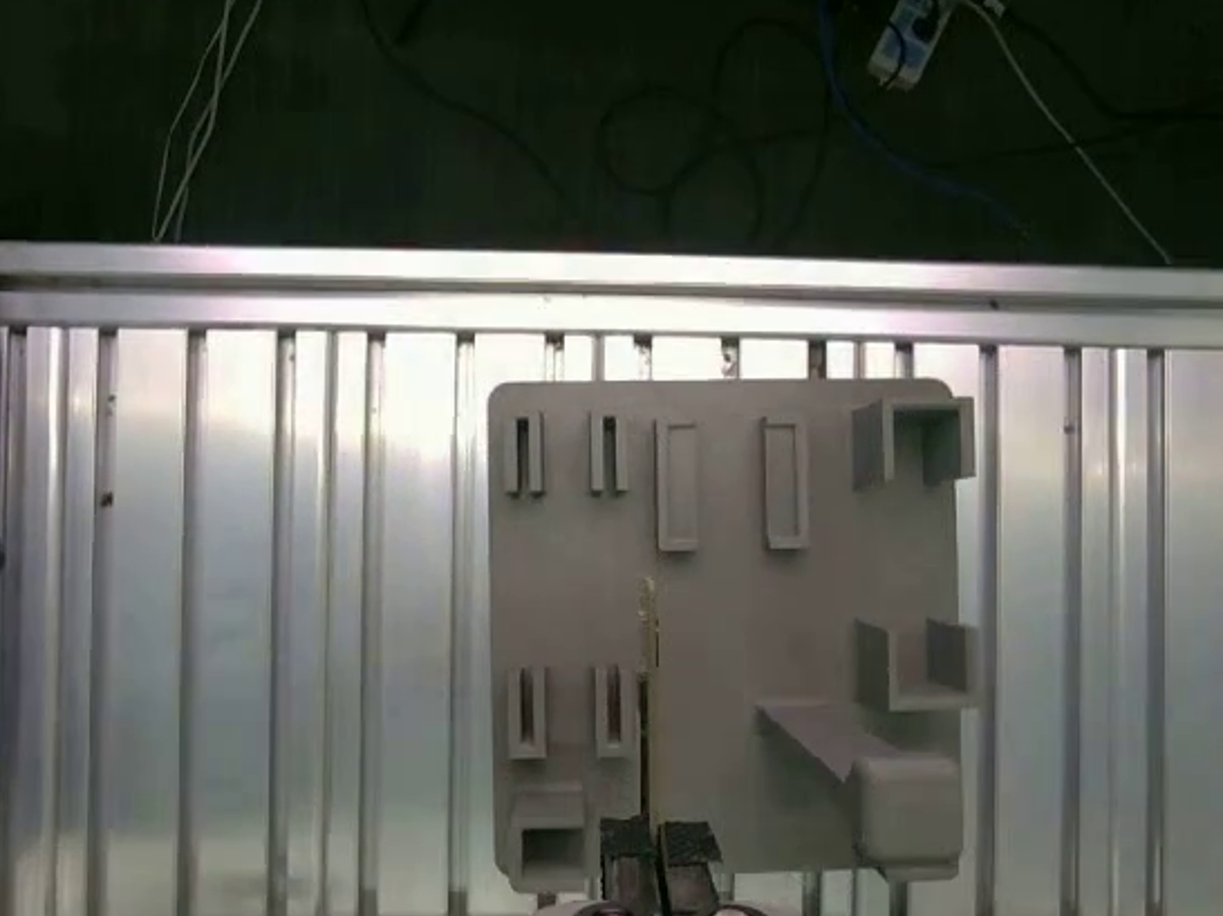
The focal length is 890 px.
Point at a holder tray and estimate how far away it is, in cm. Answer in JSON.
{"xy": [735, 639], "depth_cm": 39.1}
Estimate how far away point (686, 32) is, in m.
1.236
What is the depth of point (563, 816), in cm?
34.9
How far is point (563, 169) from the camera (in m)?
1.227
